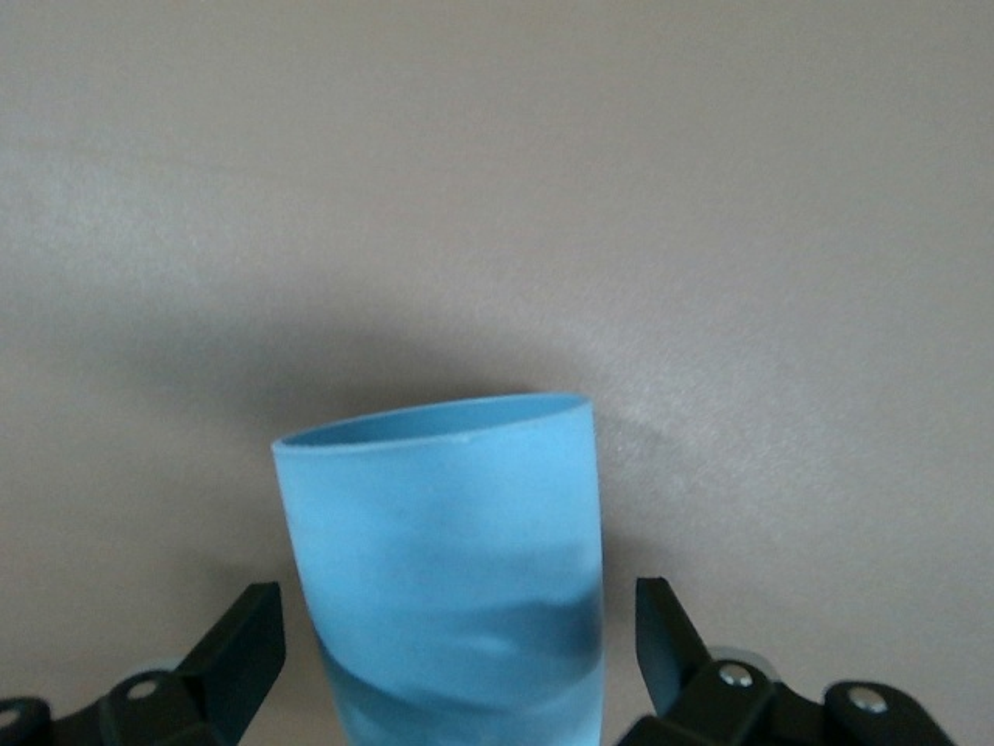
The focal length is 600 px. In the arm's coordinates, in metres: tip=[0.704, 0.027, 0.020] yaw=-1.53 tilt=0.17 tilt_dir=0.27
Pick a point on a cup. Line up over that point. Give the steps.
Cup: pixel (452, 577)
Spot straight below the gripper: (461, 594)
Error right in the picture: about 0.003 m
Error up in the picture: about 0.017 m
Picture right, in the arm's axes = (cos(yaw), sin(yaw)) = (cos(-1.53), sin(-1.53)) = (0.041, -0.999)
Picture up, in the arm's axes = (-sin(yaw), cos(yaw)) = (0.999, 0.041)
Move = error right * picture right + error up * picture up = 0.003 * (0.041, -0.999) + 0.017 * (0.999, 0.041) = (0.017, -0.002) m
New position = tip + move = (0.704, 0.027) + (0.017, -0.002) = (0.721, 0.025) m
Length of the move = sqrt(0.017^2 + (-0.002)^2) = 0.017 m
Lined up before moving (within 0.02 m)? 0.017 < 0.02, so yes
